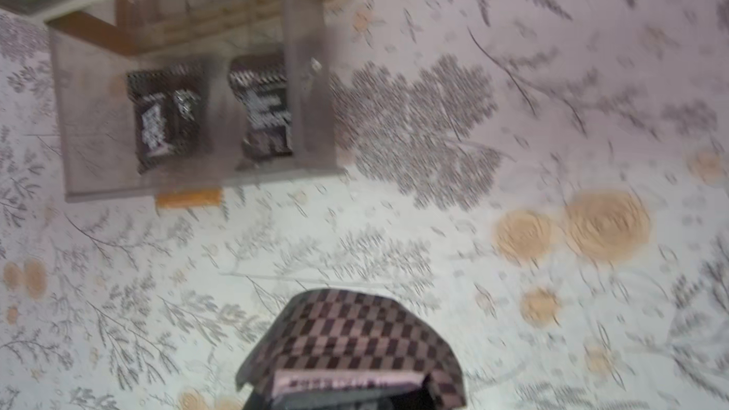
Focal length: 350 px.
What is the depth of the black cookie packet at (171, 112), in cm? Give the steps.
True size ≈ 6.6 cm
Opposite edges: (165, 68), (178, 156)
Size in pixels = √((178 - 165)² + (156 - 68)²) = 89 px
Distance from the camera = focal length · true size / size in pixels = 350 · 6.6 / 89 = 26.0 cm
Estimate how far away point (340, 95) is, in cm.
24.5
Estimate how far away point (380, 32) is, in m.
0.235
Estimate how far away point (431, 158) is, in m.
0.223
